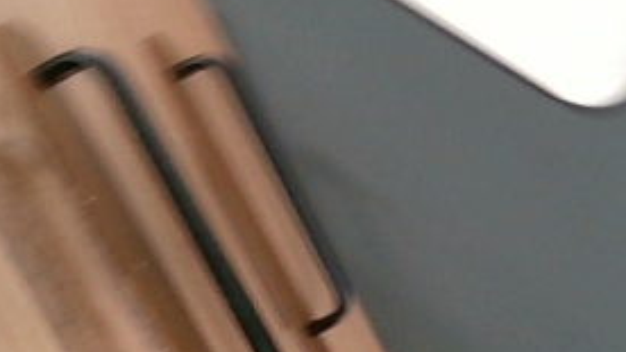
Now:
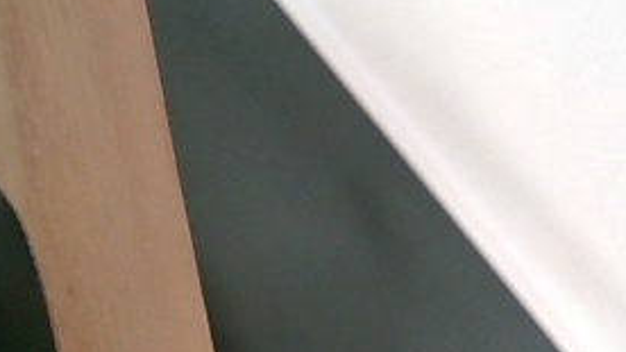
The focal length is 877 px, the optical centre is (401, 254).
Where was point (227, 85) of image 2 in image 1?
[277, 0]
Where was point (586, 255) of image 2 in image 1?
[535, 27]
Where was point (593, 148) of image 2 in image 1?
out of view
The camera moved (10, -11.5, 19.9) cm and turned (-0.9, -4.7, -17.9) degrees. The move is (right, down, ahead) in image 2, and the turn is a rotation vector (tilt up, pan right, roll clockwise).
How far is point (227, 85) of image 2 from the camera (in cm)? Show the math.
Same point in image 1: (277, 0)
Lens distortion: small
Corrected for the turn = (277, 0) rotated by (0.9, 4.7, 17.9) degrees = (434, -28)
Disparity in x = 434 - 227 = 207 px
Pixels from centre = 434 - 401 = 33 px
Depth = (focal length · move right - pixels from centre · move ahead) / disparity = (877 · 10 - 33 · 19.9) / 207 = (8770 - 656.7) / 207 = 8113.3 / 207 = 39.2 cm
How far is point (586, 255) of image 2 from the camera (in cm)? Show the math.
Same point in image 1: (535, 27)
Lens distortion: small
Corrected for the turn = (535, 27) rotated by (0.9, 4.7, 17.9) degrees = (677, 73)
Disparity in y = 73 - 255 = -182 px
Pixels from centre = 73 - 254 = -181 px
Depth = (focal length · move down - pixels from centre · move ahead) / disparity = (877 · (-11.5) - (-181) · 19.9) / (-182) = (-10085.5 - (-3601.9)) / (-182) = -6483.6 / (-182) = 35.6 cm
